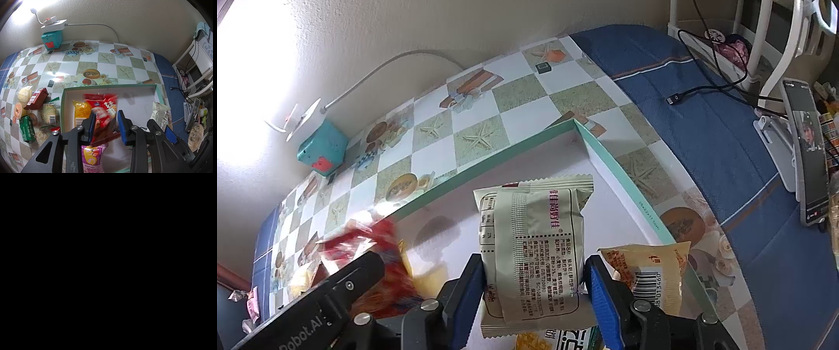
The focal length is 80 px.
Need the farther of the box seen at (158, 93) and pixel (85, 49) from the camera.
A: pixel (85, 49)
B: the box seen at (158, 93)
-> A: pixel (85, 49)
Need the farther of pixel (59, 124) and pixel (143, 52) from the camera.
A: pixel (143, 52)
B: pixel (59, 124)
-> A: pixel (143, 52)
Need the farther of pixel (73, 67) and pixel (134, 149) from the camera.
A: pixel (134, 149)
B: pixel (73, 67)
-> B: pixel (73, 67)
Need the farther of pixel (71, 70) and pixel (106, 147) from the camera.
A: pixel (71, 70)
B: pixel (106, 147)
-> A: pixel (71, 70)
